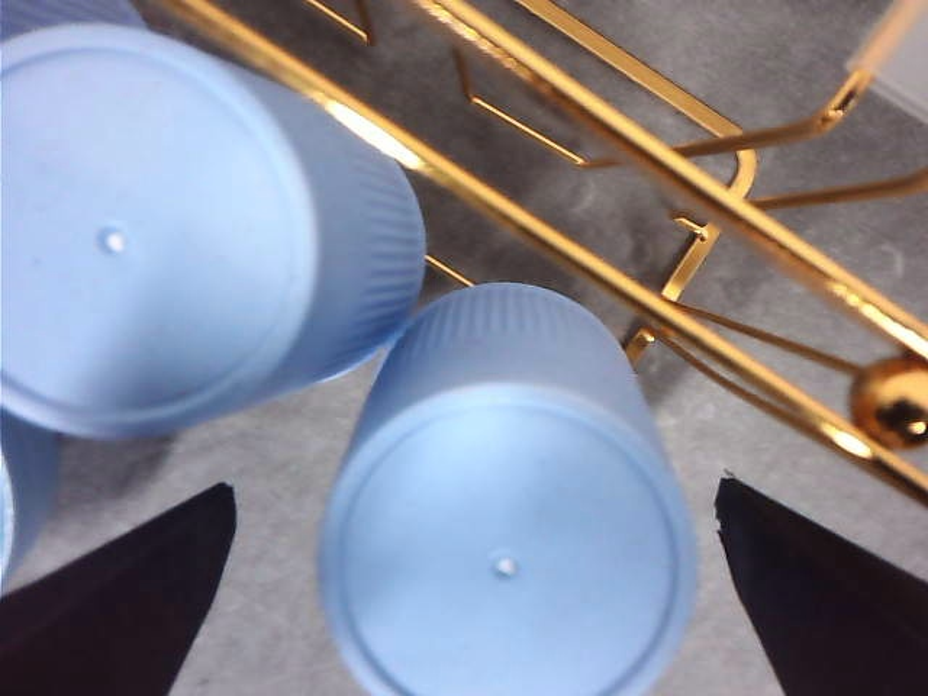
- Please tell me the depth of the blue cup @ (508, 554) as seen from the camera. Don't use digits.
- ten centimetres
